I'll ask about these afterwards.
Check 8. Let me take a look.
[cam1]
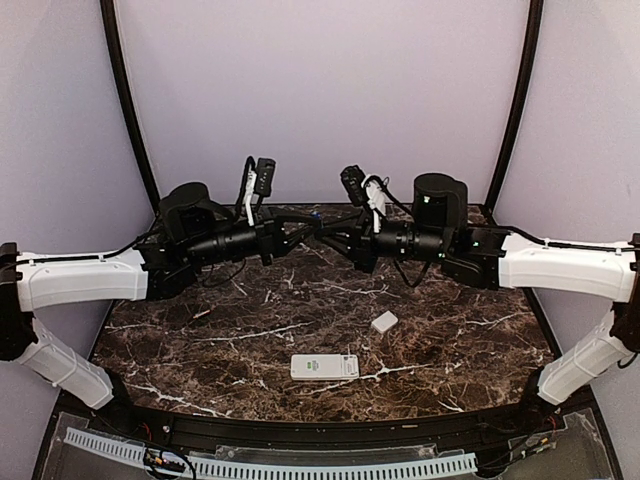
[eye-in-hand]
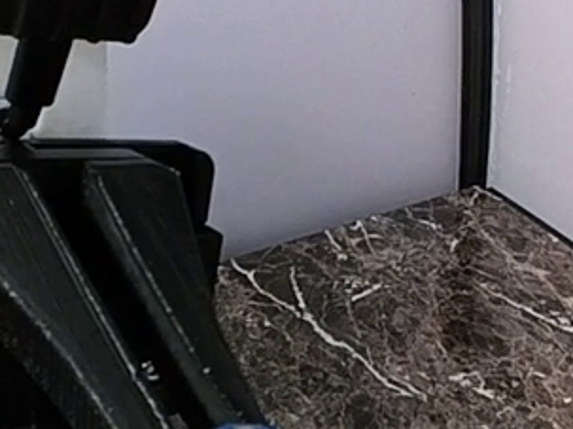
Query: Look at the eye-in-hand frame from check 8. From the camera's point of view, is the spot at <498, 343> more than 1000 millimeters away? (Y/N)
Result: N
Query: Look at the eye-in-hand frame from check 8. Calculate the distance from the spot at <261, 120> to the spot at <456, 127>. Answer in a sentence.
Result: From the spot at <261, 120> to the spot at <456, 127> it is 293 millimeters.
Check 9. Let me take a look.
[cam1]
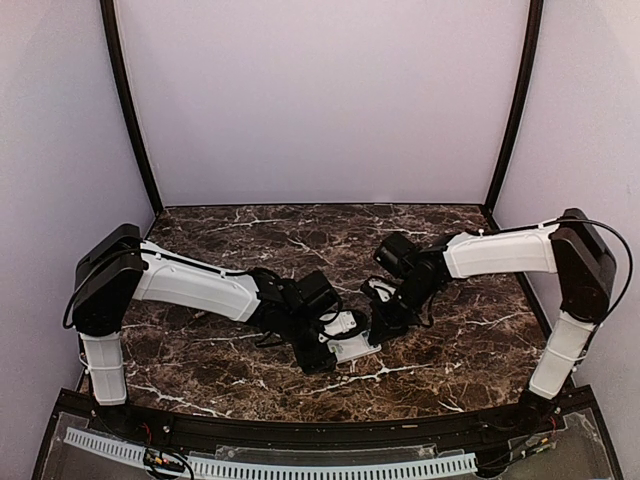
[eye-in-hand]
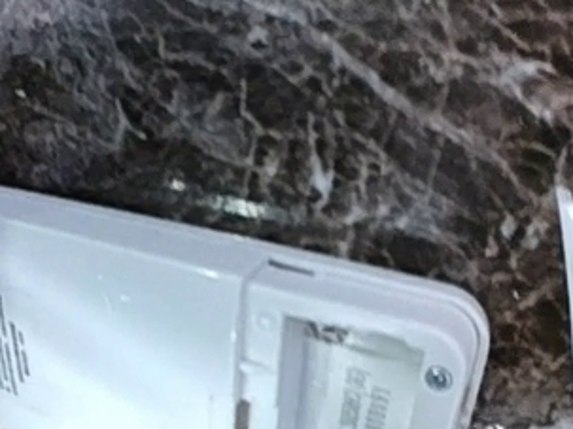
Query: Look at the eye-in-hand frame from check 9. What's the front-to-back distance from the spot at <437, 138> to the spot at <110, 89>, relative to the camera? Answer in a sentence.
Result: The extra depth of the spot at <110, 89> over the spot at <437, 138> is 20 millimeters.
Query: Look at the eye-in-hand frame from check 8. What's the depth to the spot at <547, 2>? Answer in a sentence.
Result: The spot at <547, 2> has a depth from the camera of 681 millimeters.
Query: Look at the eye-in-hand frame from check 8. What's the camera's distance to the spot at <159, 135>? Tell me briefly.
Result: The spot at <159, 135> is at a depth of 686 millimeters.
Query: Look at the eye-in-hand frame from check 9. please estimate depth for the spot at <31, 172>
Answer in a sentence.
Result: The photo places the spot at <31, 172> at a depth of 126 millimeters.
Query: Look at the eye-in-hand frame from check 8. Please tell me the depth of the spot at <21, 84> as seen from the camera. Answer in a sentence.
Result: Looking through the camera, the spot at <21, 84> is about 123 millimeters away.
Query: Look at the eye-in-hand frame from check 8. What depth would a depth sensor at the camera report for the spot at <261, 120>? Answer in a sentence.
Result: From where the picture was taken, the spot at <261, 120> is about 732 millimeters away.
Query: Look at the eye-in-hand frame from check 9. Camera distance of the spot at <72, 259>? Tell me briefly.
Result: The spot at <72, 259> sits 104 millimeters from the camera.
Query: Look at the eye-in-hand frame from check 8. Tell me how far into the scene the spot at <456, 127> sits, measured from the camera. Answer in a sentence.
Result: The range from the camera to the spot at <456, 127> is 865 millimeters.
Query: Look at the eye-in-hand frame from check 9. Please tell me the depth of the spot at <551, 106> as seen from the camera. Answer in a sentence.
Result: Measured from the camera, the spot at <551, 106> is 84 millimeters away.
